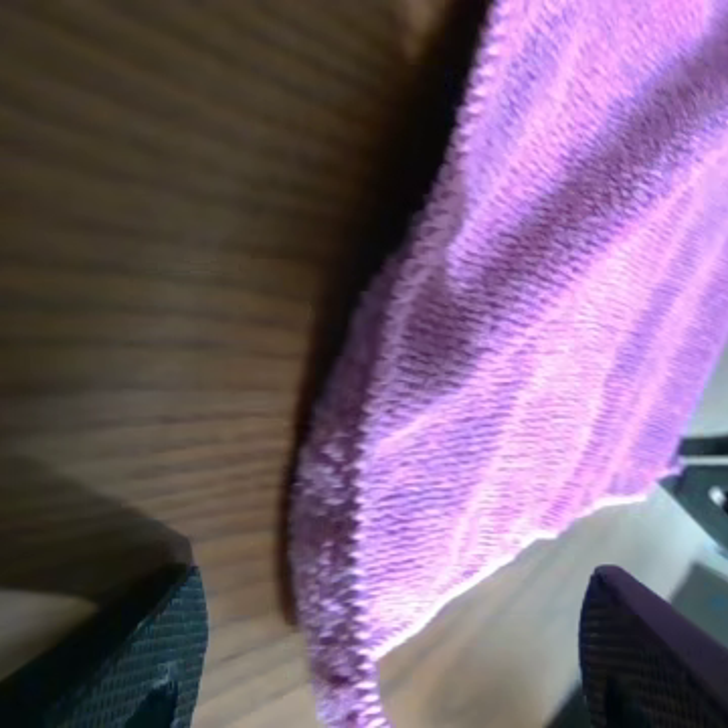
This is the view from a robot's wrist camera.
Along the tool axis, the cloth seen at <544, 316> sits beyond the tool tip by 4.8 centimeters.
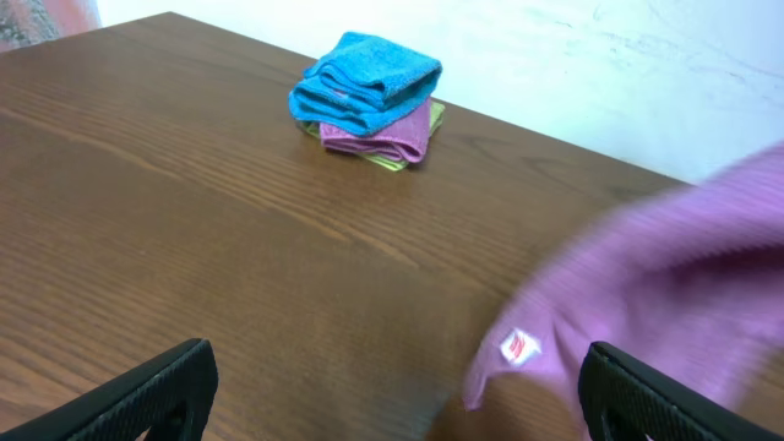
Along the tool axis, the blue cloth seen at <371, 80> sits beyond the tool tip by 33.4 centimeters.
